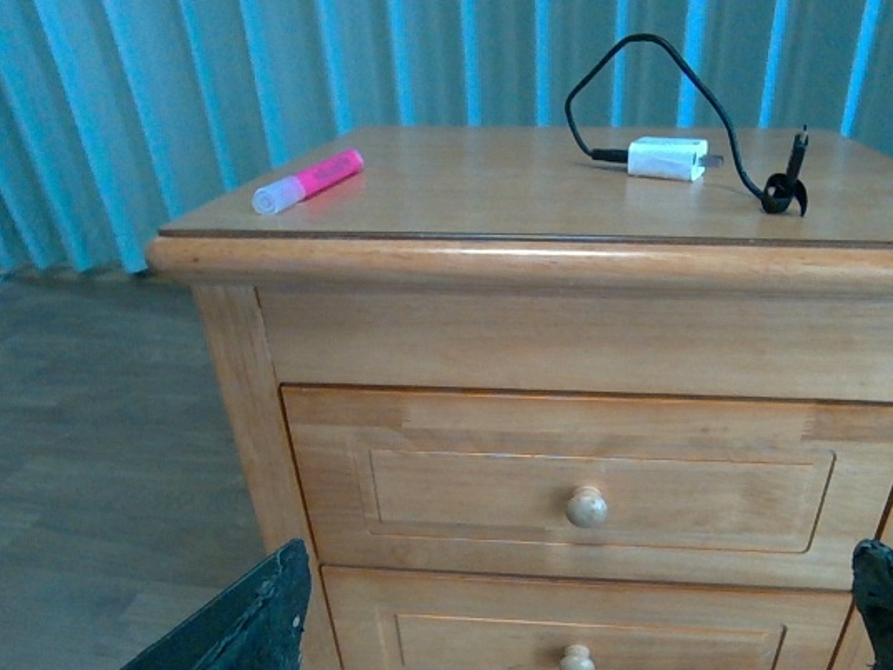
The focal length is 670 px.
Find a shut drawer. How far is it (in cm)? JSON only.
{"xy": [590, 490], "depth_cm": 40.5}
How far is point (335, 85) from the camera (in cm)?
136.7
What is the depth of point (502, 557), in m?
0.45
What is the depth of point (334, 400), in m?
0.39
